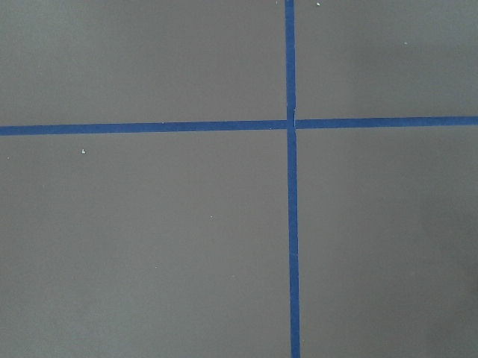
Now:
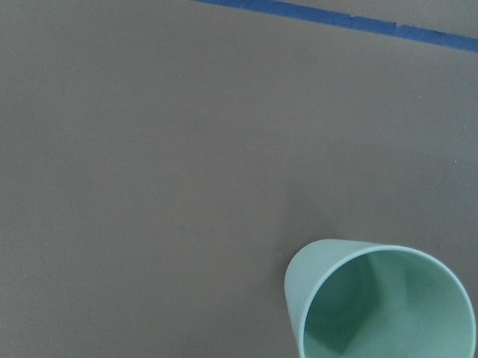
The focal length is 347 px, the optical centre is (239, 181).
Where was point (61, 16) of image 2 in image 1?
[337, 146]
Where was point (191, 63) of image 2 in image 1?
[416, 159]
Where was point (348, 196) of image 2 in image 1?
out of view
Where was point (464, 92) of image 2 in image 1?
out of view
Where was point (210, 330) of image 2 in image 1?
[450, 312]
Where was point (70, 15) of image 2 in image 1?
[342, 144]
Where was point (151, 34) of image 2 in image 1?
[390, 146]
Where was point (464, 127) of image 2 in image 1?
out of view
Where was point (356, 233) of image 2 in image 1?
out of view
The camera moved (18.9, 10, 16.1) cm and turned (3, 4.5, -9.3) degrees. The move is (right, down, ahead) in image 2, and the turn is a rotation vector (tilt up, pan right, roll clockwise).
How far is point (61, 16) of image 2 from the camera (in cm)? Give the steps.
Same point in image 1: (337, 146)
Lens distortion: small
Corrected for the turn = (337, 146) rotated by (-3, -4.5, 9.3) degrees = (311, 178)
Parallax in x = 311 - 61 = 250 px
Pixels from centre = 311 - 239 = 72 px
Depth = (focal length · move right - pixels from centre · move ahead) / parallax = (347 · 18.9 - 72 · 16.1) / 250 = (6558.3 - 1159.2) / 250 = 5399.1 / 250 = 21.6 cm
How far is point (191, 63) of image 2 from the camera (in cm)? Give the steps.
Same point in image 1: (416, 159)
Lens distortion: small
Corrected for the turn = (416, 159) rotated by (-3, -4.5, 9.3) degrees = (383, 203)
Parallax in x = 383 - 191 = 192 px
Pixels from centre = 383 - 239 = 144 px
Depth = (focal length · move right - pixels from centre · move ahead) / parallax = (347 · 18.9 - 144 · 16.1) / 192 = (6558.3 - 2318.4) / 192 = 4239.9 / 192 = 22.1 cm
